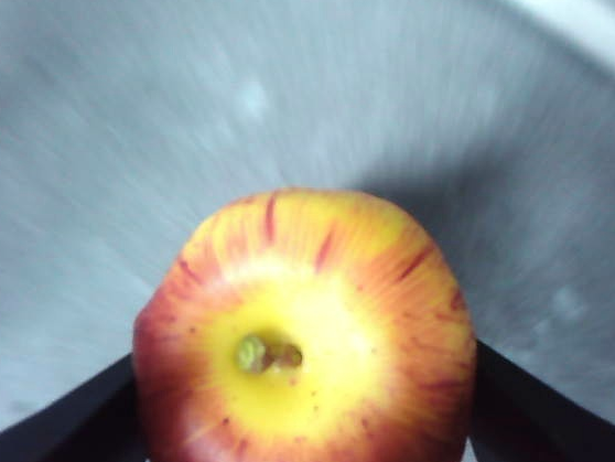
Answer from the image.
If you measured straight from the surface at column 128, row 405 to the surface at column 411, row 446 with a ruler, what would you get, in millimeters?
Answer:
I'd say 55 mm.
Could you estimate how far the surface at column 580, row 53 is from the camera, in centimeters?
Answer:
16.0 cm from the camera.
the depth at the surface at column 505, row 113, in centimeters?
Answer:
That's 16.2 cm.
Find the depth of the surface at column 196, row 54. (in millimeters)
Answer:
181 mm, roughly.
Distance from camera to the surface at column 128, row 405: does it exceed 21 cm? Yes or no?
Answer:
No.
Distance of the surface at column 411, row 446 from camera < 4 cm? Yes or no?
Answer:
No.
